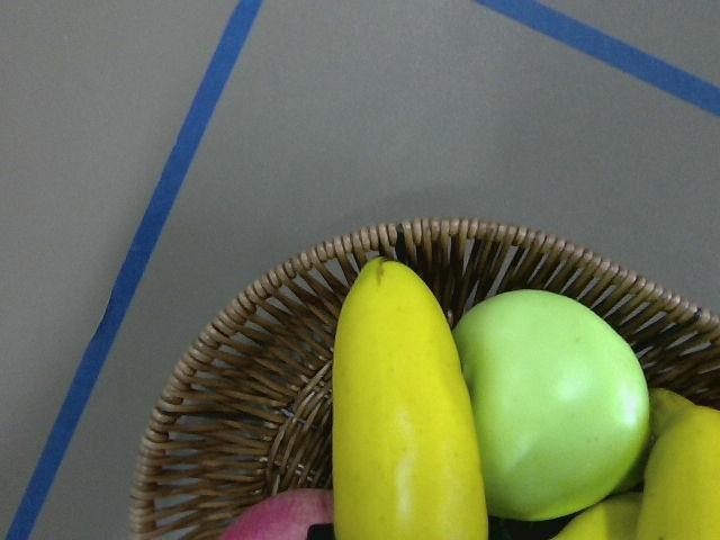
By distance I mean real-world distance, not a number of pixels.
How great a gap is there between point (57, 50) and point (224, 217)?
10.5 cm

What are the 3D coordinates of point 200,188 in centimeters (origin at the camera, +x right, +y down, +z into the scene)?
(-7.1, -3.5, 23.0)

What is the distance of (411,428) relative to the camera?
0.128 m

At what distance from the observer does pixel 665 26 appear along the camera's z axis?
0.695 ft

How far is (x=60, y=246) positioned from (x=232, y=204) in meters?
0.082

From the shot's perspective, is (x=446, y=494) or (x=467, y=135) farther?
(x=467, y=135)

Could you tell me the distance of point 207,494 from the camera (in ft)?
0.666

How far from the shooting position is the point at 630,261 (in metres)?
0.219

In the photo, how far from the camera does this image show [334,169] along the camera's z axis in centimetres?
22.5

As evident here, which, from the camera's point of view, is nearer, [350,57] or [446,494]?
[446,494]

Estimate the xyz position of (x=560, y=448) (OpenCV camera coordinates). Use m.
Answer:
(0.056, 0.051, 0.146)

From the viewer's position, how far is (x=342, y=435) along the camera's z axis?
0.448ft

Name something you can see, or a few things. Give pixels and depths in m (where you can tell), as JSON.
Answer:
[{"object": "wicker basket", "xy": [225, 383], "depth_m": 0.203}, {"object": "green apple", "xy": [551, 398], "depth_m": 0.147}, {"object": "pink fruit", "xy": [281, 527]}]

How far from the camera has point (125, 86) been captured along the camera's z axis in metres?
0.229

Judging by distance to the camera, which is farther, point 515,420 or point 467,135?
point 467,135

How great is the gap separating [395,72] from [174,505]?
197 millimetres

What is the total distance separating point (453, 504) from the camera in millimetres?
122

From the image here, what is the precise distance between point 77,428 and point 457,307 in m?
0.183
